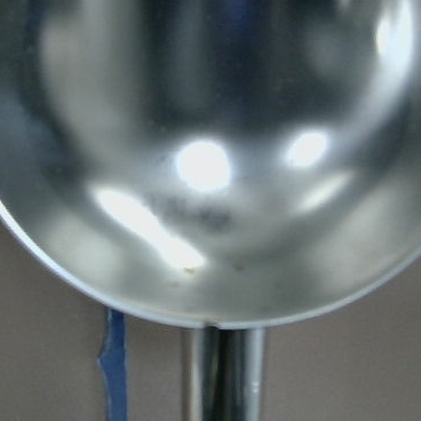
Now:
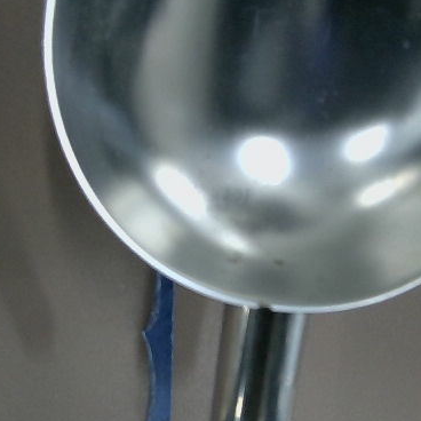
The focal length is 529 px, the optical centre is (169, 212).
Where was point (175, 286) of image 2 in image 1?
[125, 316]
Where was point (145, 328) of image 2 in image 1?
[100, 356]
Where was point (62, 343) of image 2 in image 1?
[21, 370]
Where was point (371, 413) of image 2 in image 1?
out of view
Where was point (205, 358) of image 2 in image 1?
[158, 382]
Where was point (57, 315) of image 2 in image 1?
[15, 344]
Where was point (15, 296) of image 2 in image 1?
out of view
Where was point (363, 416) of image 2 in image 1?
out of view
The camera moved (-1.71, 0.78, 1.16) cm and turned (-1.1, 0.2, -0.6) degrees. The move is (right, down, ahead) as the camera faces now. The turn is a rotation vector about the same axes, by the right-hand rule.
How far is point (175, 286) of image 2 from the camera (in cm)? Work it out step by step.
In image 1: (125, 316)
Lens distortion: small
With the camera's turn undone = (125, 316) rotated by (1.1, -0.2, 0.6) degrees = (122, 305)
Disparity in x = 122 − 175 = -53 px
Pixels from centre = 122 − 169 = -47 px
Depth = (focal length × move right − pixels from centre × move ahead) / disparity = (529 × (-1.71) − (-47) × 1.16) / (-53) = (-904.59 − (-54.52)) / (-53) = -850.07 / (-53) = 16.0 cm
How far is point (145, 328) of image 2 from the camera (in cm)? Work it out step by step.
In image 1: (100, 356)
Lens distortion: small
With the camera's turn undone = (100, 356) rotated by (1.1, -0.2, 0.6) degrees = (97, 344)
Disparity in x = 97 − 145 = -48 px
Pixels from centre = 97 − 169 = -72 px
Depth = (focal length × move right − pixels from centre × move ahead) / disparity = (529 × (-1.71) − (-72) × 1.16) / (-48) = (-904.59 − (-83.52)) / (-48) = -821.07 / (-48) = 17.1 cm
